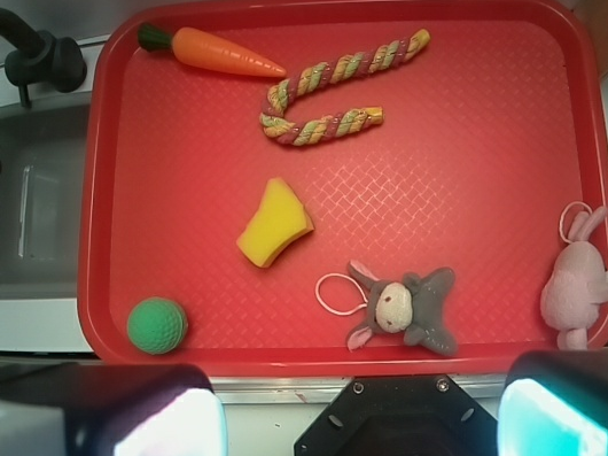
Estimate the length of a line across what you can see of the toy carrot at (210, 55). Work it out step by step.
True size ≈ 3.2 cm
Edge pixels: (207, 68), (216, 36)
Size in the image = √((216 − 207)² + (68 − 36)²) = 33 px
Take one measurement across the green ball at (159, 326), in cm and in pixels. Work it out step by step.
True size ≈ 4.6 cm
Edge pixels: (127, 326), (187, 326)
Size in the image = 187 − 127 = 60 px
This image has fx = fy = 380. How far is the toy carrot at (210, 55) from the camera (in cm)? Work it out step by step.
Depth = focal length × true size / size in the image = 380 × 3.2 / 33 = 36.8 cm
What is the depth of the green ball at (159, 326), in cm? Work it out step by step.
Depth = focal length × true size / size in the image = 380 × 4.6 / 60 = 29.1 cm
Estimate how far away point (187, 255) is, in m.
0.341
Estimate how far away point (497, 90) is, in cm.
36.3
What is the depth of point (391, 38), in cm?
36.7
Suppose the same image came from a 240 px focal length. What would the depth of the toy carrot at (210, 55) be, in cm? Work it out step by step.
Depth = focal length × true size / size in the image = 240 × 3.2 / 33 = 23.3 cm
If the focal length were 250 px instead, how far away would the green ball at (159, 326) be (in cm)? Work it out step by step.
Depth = focal length × true size / size in the image = 250 × 4.6 / 60 = 19.2 cm
